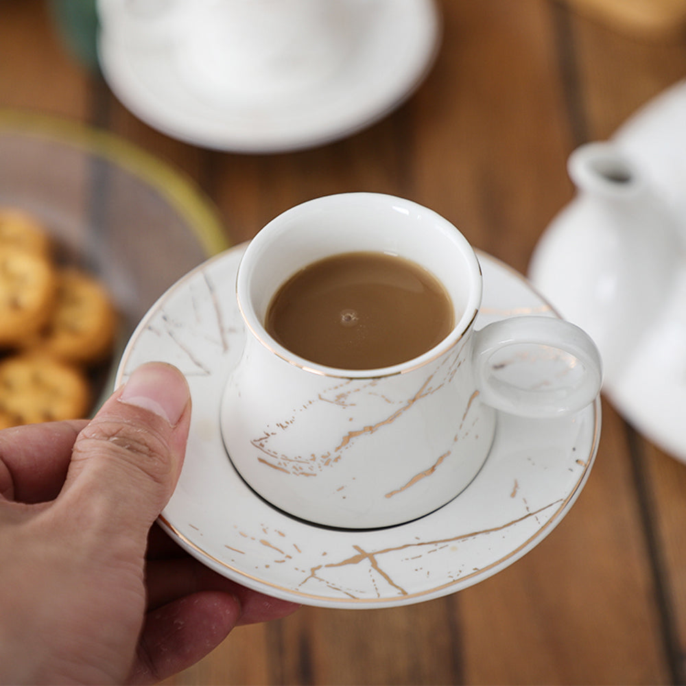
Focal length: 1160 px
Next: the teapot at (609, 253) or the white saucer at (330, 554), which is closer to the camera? white saucer
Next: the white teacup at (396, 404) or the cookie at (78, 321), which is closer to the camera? white teacup
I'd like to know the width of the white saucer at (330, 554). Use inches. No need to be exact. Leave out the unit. 5
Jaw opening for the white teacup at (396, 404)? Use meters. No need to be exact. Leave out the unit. 0.10
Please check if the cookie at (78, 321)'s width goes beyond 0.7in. yes
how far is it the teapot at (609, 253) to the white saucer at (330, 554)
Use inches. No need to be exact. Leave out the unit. 7
